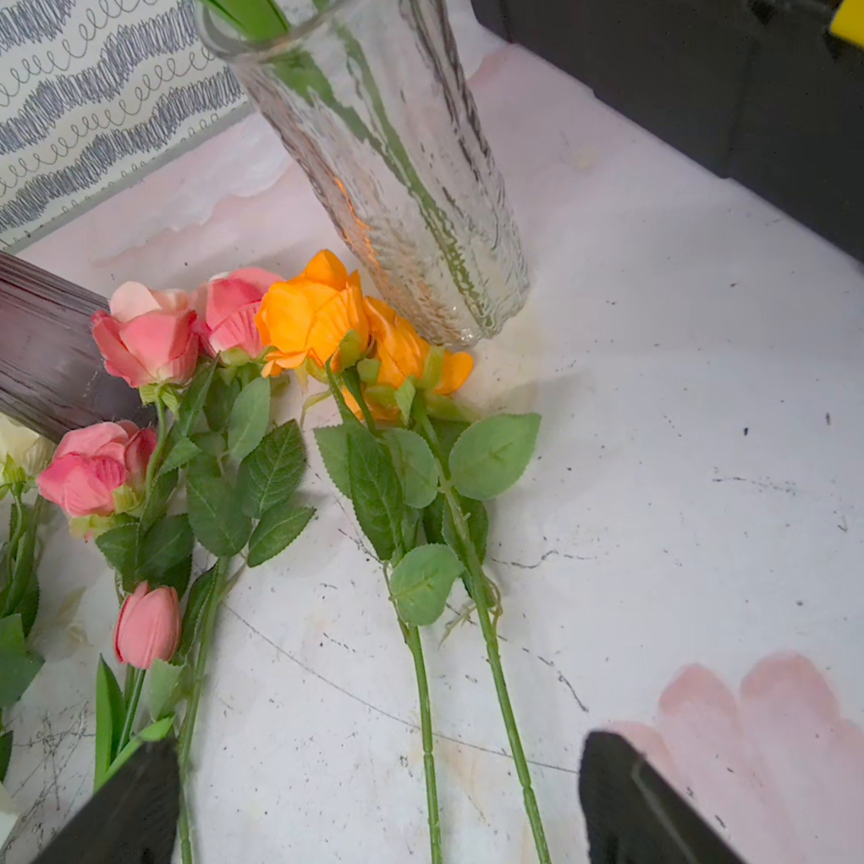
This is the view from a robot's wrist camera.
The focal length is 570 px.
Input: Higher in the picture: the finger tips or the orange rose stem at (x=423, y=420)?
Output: the orange rose stem at (x=423, y=420)
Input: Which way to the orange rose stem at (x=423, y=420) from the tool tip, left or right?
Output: right
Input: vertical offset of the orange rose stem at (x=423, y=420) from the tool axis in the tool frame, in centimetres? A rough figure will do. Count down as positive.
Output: 3
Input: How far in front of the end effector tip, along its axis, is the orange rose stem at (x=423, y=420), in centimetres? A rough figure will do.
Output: 20
